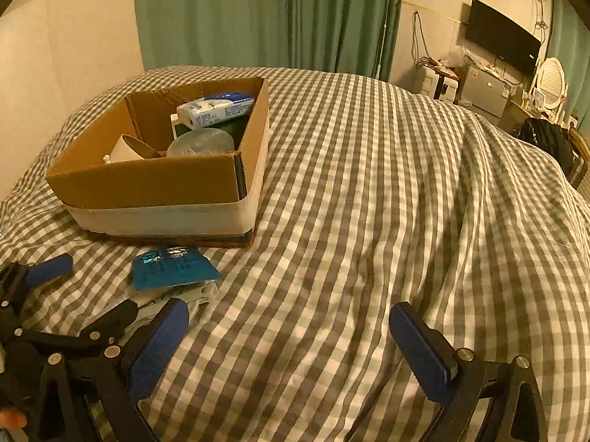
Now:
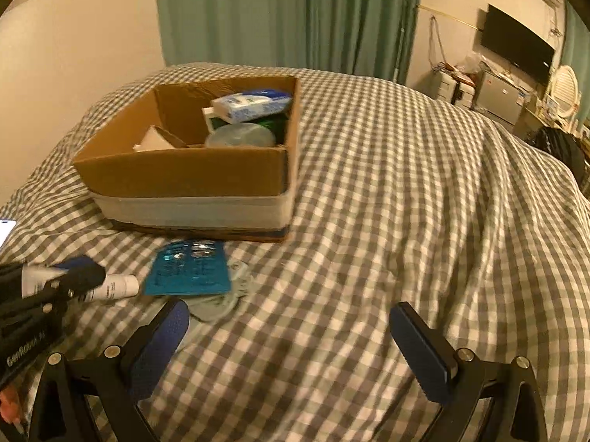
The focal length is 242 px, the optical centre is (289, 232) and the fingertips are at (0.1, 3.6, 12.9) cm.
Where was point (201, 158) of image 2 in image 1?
[162, 168]
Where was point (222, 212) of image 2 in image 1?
[186, 220]
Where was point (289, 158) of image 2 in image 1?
[245, 163]
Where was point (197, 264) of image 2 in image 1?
[171, 271]
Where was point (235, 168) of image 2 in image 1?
[190, 176]
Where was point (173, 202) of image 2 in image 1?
[138, 212]
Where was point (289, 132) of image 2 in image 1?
[246, 136]
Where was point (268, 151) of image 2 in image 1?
[222, 157]
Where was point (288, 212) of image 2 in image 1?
[251, 217]
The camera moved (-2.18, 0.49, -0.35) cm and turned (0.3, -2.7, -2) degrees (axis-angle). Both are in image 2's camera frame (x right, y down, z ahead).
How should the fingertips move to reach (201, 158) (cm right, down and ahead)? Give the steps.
In image 1: (162, 168)
Lens distortion: too large to triangulate
Depth by eye ≈ 15.2 cm
Right of the camera ≈ -6.0 cm
Down from the camera ≈ -5.0 cm
Offset = (right, down, depth) - fingertips = (-6.0, -5.0, 15.2) - (0.1, 3.6, 12.9) = (-6.1, -8.6, 2.3) cm
Between the fingers? no
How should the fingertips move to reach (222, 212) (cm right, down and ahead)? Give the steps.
In image 1: (186, 220)
Lens distortion: too large to triangulate
Depth by eye ≈ 19.5 cm
Right of the camera ≈ -5.6 cm
Down from the camera ≈ -1.6 cm
Offset = (right, down, depth) - fingertips = (-5.6, -1.6, 19.5) - (0.1, 3.6, 12.9) = (-5.7, -5.2, 6.6) cm
Between the fingers? no
